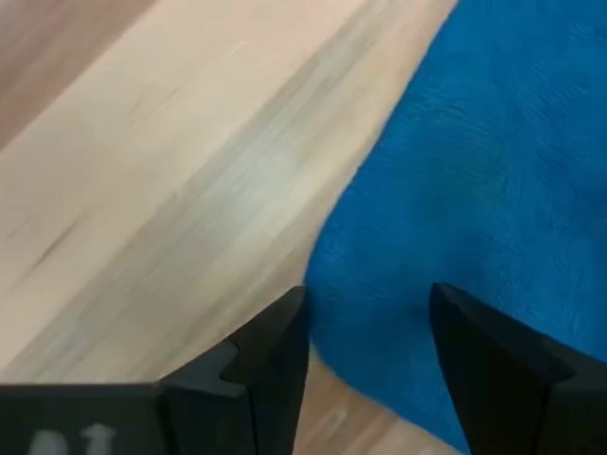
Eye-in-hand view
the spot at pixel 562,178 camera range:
12cm
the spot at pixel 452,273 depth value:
12cm
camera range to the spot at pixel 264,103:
13cm
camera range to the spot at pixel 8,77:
13cm
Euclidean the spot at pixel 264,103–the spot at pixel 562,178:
9cm
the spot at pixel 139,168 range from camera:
12cm
